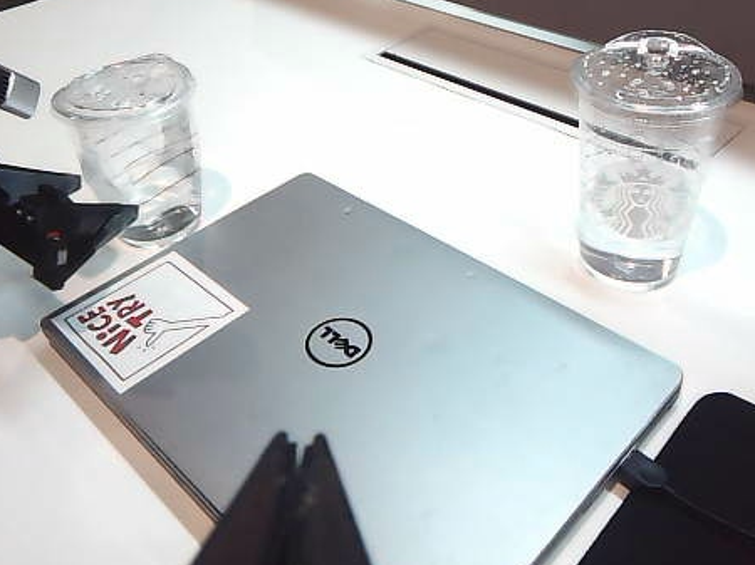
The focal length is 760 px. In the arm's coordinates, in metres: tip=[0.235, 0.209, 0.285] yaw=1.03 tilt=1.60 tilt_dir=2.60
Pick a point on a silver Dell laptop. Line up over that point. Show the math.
Silver Dell laptop: at (479, 408)
Going straight down, the gripper lands: below the picture
Error right in the picture ≈ 0.053 m
Error up in the picture ≈ 0.227 m
Picture right, in the arm's axes = (cos(yaw), sin(yaw)) = (cos(1.03), sin(1.03)) = (0.515, 0.857)
Picture up, in the arm's axes = (-sin(yaw), cos(yaw)) = (-0.857, 0.515)
Move = error right · picture right + error up · picture up = 0.053 · (0.515, 0.857) + 0.227 · (-0.857, 0.515) = (-0.167, 0.162) m
Goal = tip + move = (0.235, 0.209) + (-0.167, 0.162) = (0.068, 0.371) m
Distance to move = √((-0.167)² + 0.162²) = 0.233 m
Lined up before the move (within 0.02 m)? 0.233 ≥ 0.02, so no
